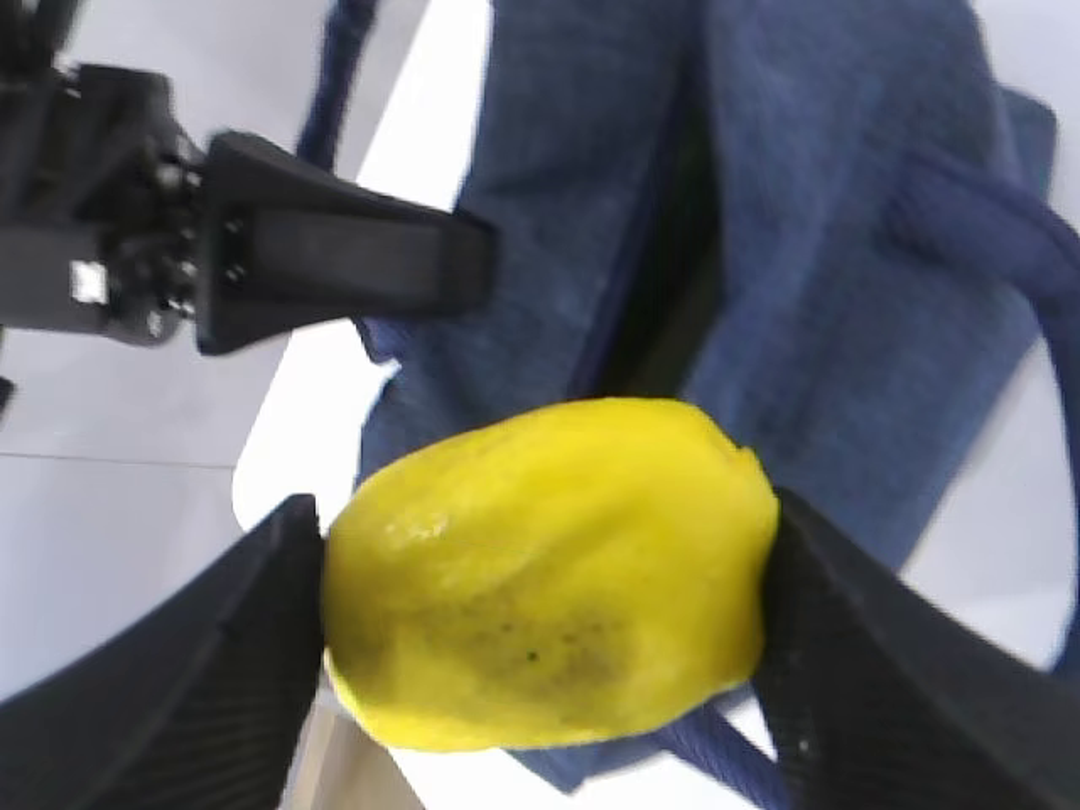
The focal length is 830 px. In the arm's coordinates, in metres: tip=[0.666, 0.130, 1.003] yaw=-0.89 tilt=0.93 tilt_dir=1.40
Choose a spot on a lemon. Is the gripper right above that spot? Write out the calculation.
Lemon: pixel (550, 574)
Where the gripper would land: (535, 548)
Gap right in the picture ≈ 0.015 m
Gap up in the picture ≈ -0.003 m
Picture right, in the arm's axes = (cos(yaw), sin(yaw)) = (cos(-0.89), sin(-0.89)) = (0.629, -0.777)
Picture up, in the arm's axes = (-sin(yaw), cos(yaw)) = (0.777, 0.629)
Move = gap right × picture right + gap up × picture up = 0.015 × (0.629, -0.777) + (-0.003) × (0.777, 0.629) = (0.007, -0.014) m
New position = tip + move = (0.666, 0.130) + (0.007, -0.014) = (0.673, 0.116) m
Length of the move = √(0.007² + (-0.014)²) = 0.016 m
Lined up (within 0.02 m)? 0.016 < 0.02, so yes
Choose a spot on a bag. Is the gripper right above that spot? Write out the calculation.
Bag: pixel (795, 252)
Where the gripper would land: (535, 548)
Gap right in the picture ≈ 0.016 m
Gap up in the picture ≈ 0.061 m
Picture right, in the arm's axes = (cos(yaw), sin(yaw)) = (cos(-0.89), sin(-0.89)) = (0.629, -0.777)
Picture up, in the arm's axes = (-sin(yaw), cos(yaw)) = (0.777, 0.629)
Move = gap right × picture right + gap up × picture up = 0.016 × (0.629, -0.777) + 0.061 × (0.777, 0.629) = (0.057, 0.026) m
New position = tip + move = (0.666, 0.130) + (0.057, 0.026) = (0.723, 0.156) m
Length of the move = √(0.057² + 0.026²) = 0.063 m
Lined up (within 0.02 m)? 0.063 ≥ 0.02, so no
